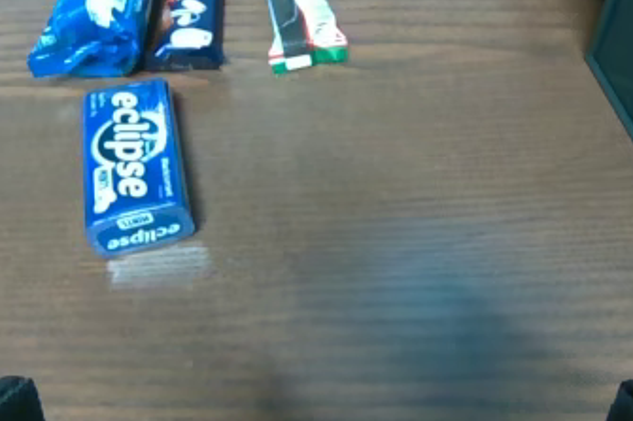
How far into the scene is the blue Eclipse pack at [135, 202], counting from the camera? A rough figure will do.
approximately 23 cm
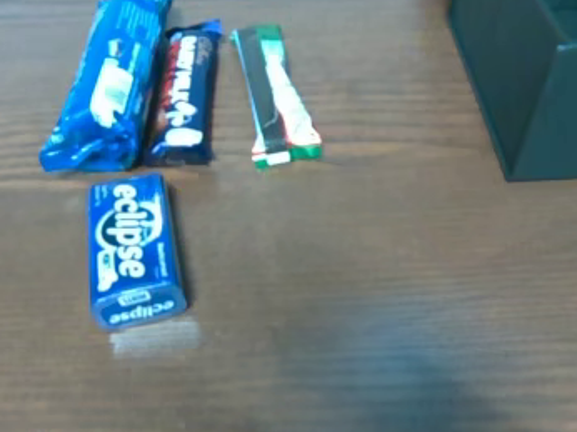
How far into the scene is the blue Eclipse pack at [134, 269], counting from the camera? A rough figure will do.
approximately 24 cm
